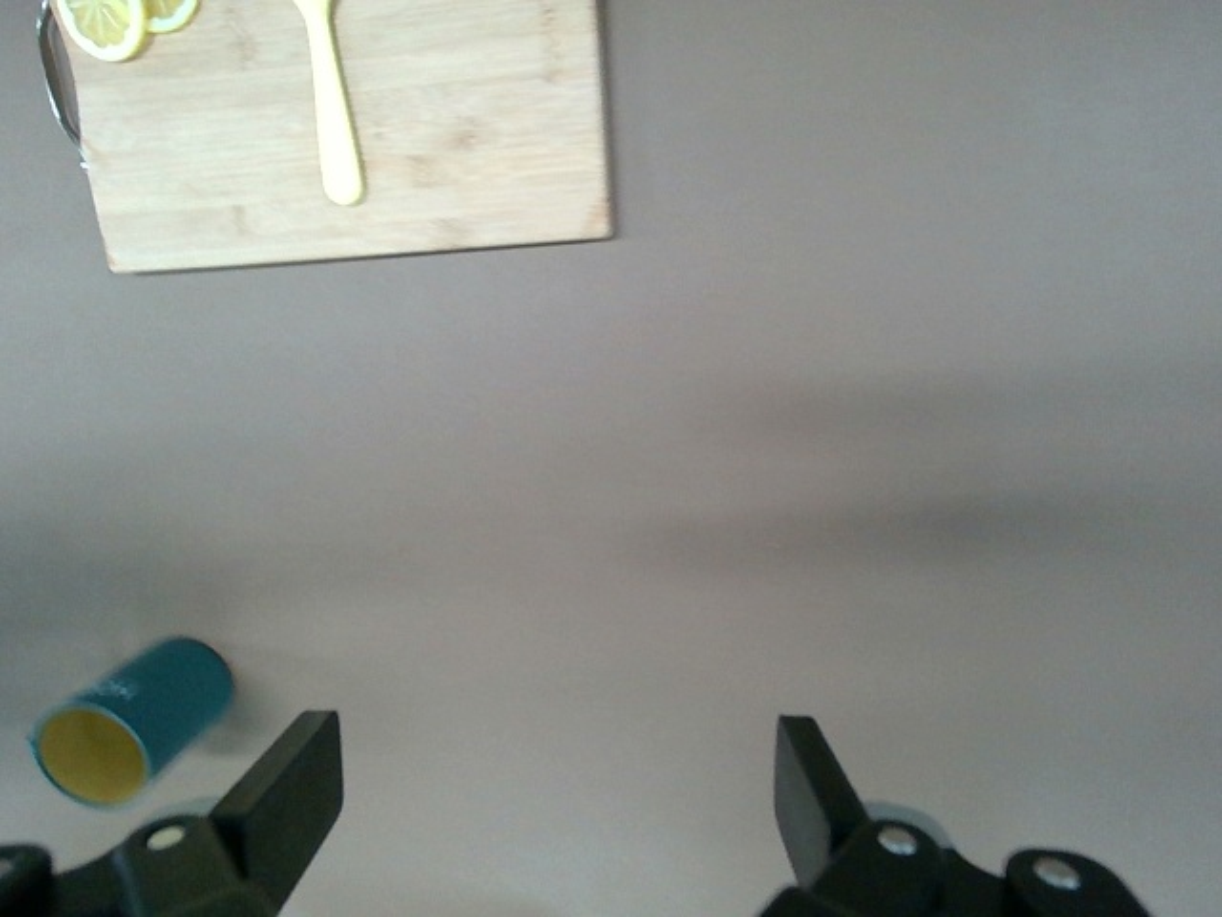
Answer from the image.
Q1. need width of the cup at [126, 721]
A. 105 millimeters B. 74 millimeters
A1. B.

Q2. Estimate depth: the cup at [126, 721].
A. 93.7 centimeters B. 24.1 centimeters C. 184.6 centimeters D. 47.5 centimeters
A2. D.

